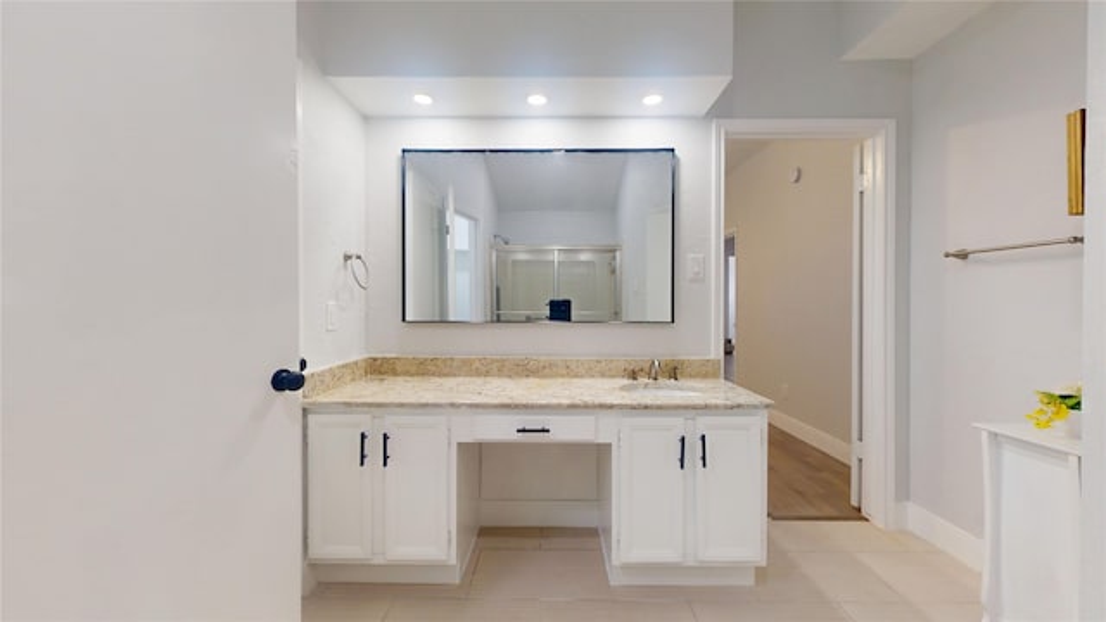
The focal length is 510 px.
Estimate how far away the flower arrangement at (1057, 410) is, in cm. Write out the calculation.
Opposite edges: (1031, 410), (1081, 410)
Actual span ≈ 15.5 cm
Apparent span = 1081 - 1031 = 50 px
Depth = focal length · actual span / apparent span = 510 · 15.5 / 50 = 158.1 cm
